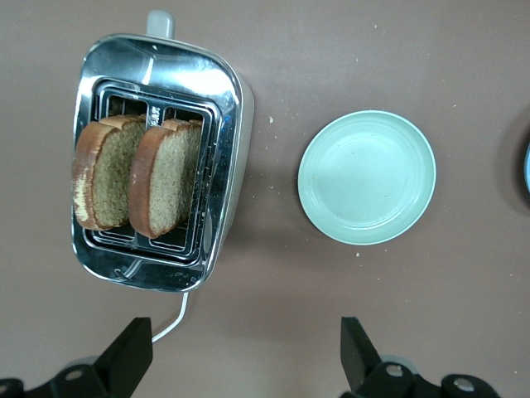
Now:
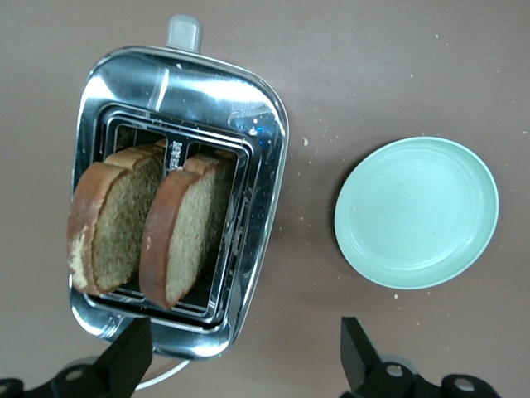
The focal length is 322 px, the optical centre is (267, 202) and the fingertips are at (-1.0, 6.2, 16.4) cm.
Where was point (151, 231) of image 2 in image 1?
[136, 169]
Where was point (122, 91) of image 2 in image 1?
[111, 68]
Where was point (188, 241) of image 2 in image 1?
[166, 184]
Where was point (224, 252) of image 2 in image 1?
[196, 196]
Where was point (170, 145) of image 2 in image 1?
[150, 110]
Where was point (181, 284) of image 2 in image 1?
[162, 221]
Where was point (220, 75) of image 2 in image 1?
[187, 53]
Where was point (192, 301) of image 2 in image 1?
[173, 242]
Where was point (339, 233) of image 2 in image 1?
[304, 198]
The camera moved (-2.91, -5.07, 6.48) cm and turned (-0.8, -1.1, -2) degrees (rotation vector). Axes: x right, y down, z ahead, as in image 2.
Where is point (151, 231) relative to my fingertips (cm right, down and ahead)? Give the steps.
Match in image 1: (136, 169)
Lens distortion: small
With the camera's turn undone = (136, 169) rotated by (0.8, 1.1, 2) degrees = (144, 160)
Shift in y = 160 - 231 = -71 px
Pixels from centre = 160 - 202 = -42 px
Depth = (focal length * move down - pixels from centre * move ahead) / shift = (322 * (-5.07) - (-42) * 6.48) / (-71) = (-1632.54 - (-272.16)) / (-71) = -1360.38 / (-71) = 19.2 cm
Right of the camera = (x - centre x) * depth / focal length = (151 - 267) * 19.2 / 322 = -6.9 cm
Down from the camera = (y - centre y) * depth / focal length = (231 - 202) * 19.2 / 322 = 1.7 cm
Offset = (right, down, depth) - fingertips = (-6.9, 1.7, 19.2) - (-1.0, 6.2, 16.4) = (-5.9, -4.5, 2.8) cm
Between the fingers? no
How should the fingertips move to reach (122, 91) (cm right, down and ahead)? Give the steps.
Match in image 1: (111, 68)
Lens distortion: small
With the camera's turn undone = (111, 68) rotated by (0.8, 1.1, 2) degrees = (122, 59)
Shift in y = 59 - 91 = -32 px
Pixels from centre = 59 - 202 = -143 px
Depth = (focal length * move down - pixels from centre * move ahead) / shift = (322 * (-5.07) - (-143) * 6.48) / (-32) = (-1632.54 - (-926.64)) / (-32) = -705.9 / (-32) = 22.1 cm
Right of the camera = (x - centre x) * depth / focal length = (122 - 267) * 22.1 / 322 = -10.0 cm
Down from the camera = (y - centre y) * depth / focal length = (91 - 202) * 22.1 / 322 = -7.6 cm
Offset = (right, down, depth) - fingertips = (-10.0, -7.6, 22.1) - (-1.0, 6.2, 16.4) = (-9.0, -13.8, 5.7) cm
Between the fingers? no
